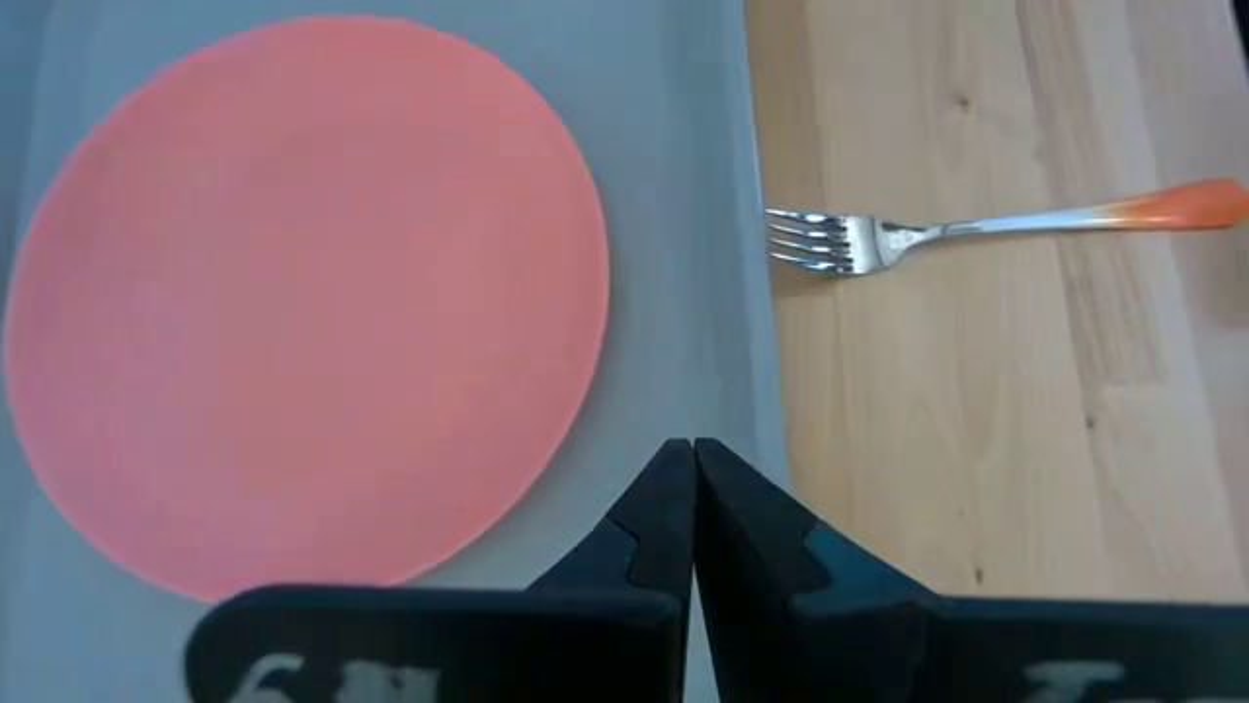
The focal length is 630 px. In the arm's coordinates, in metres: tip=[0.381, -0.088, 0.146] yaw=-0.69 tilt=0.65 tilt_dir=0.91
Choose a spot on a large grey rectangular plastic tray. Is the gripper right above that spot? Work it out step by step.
Large grey rectangular plastic tray: at (635, 61)
Where the gripper would land: (666, 513)
Gap right in the image ≈ -0.011 m
Gap up in the image ≈ 0.201 m
Image right, in the arm's axes = (cos(yaw), sin(yaw)) = (cos(-0.69), sin(-0.69)) = (0.771, -0.637)
Image up, in the arm's axes = (-sin(yaw), cos(yaw)) = (0.637, 0.771)
Move = gap right × image right + gap up × image up = -0.011 × (0.771, -0.637) + 0.201 × (0.637, 0.771) = (0.120, 0.162) m
New position = tip + move = (0.381, -0.088) + (0.120, 0.162) = (0.501, 0.074) m
Distance to move = √(0.120² + 0.162²) = 0.202 m
Lined up (within 0.02 m)? 0.202 ≥ 0.02, so no
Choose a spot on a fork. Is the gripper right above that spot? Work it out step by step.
Fork: at (844, 245)
Where the gripper would land: (666, 513)
Gap right in the image ≈ 0.076 m
Gap up in the image ≈ 0.108 m
Image right, in the arm's axes = (cos(yaw), sin(yaw)) = (cos(-0.69), sin(-0.69)) = (0.771, -0.637)
Image up, in the arm's axes = (-sin(yaw), cos(yaw)) = (0.637, 0.771)
Move = gap right × image right + gap up × image up = 0.076 × (0.771, -0.637) + 0.108 × (0.637, 0.771) = (0.127, 0.035) m
New position = tip + move = (0.381, -0.088) + (0.127, 0.035) = (0.508, -0.053) m
Distance to move = √(0.127² + 0.035²) = 0.132 m
Lined up (within 0.02 m)? 0.132 ≥ 0.02, so no
